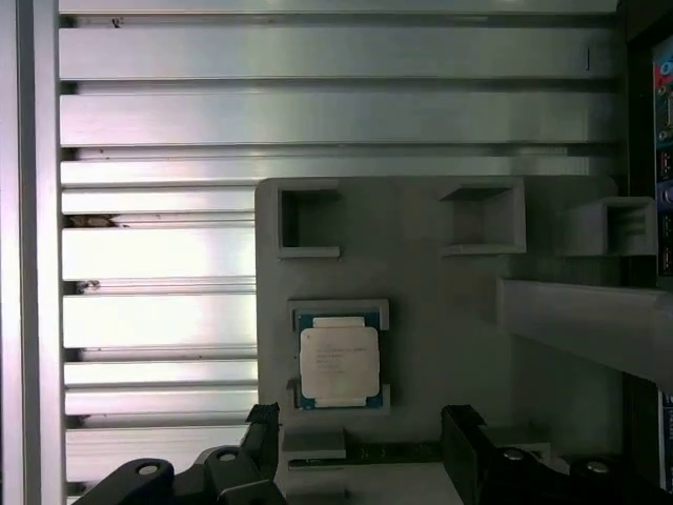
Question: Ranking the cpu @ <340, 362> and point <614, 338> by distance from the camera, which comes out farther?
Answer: cpu @ <340, 362>

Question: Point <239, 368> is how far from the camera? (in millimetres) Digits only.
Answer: 247

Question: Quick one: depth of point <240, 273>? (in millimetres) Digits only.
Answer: 247

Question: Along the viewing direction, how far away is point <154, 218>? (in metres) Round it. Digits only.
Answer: 0.25

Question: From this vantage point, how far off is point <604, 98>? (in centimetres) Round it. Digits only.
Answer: 25

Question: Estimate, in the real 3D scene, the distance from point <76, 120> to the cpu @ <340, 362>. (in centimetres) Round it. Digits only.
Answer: 21

